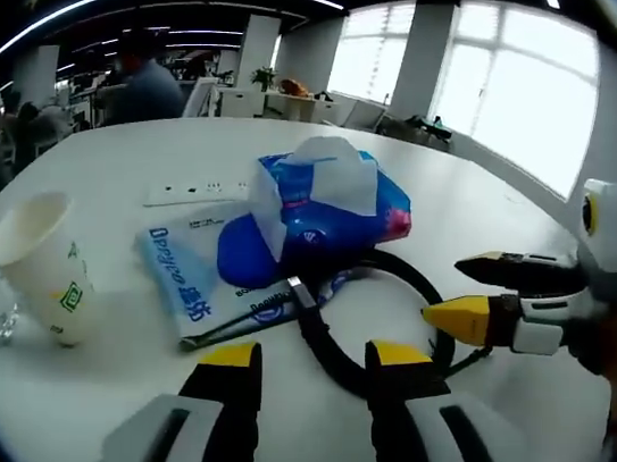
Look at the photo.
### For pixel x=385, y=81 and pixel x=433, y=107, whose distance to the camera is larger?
Pixel x=385, y=81, I'd say.

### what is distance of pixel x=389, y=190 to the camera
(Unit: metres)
It's about 0.197 meters away.

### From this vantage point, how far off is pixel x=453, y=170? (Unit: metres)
The depth is 0.819 meters.

